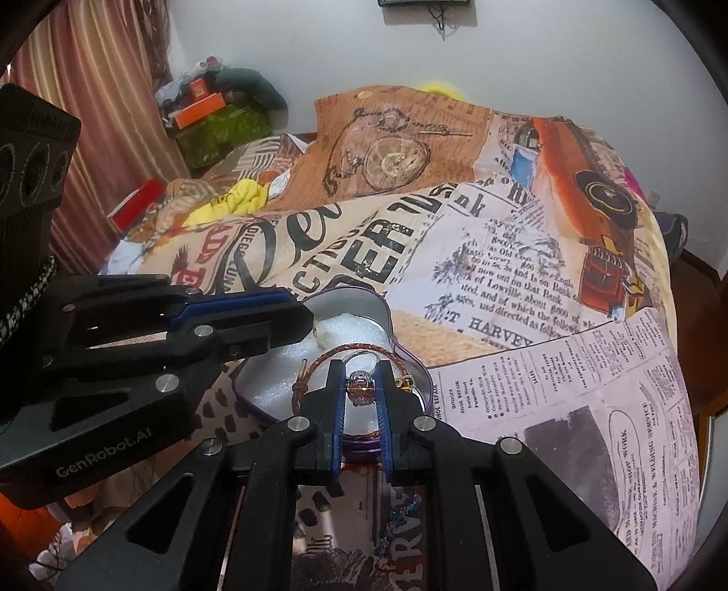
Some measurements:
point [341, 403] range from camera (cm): 9.2
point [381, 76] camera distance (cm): 103.8
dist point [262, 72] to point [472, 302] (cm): 179.1
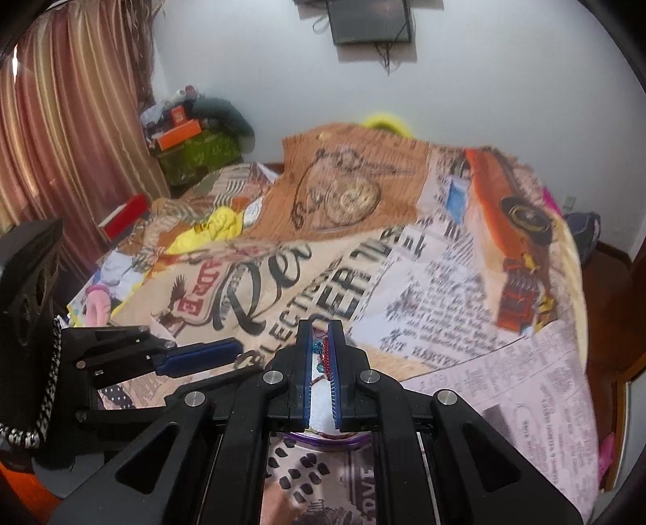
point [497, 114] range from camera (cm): 81.9
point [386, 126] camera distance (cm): 117.3
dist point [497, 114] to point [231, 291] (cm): 139.8
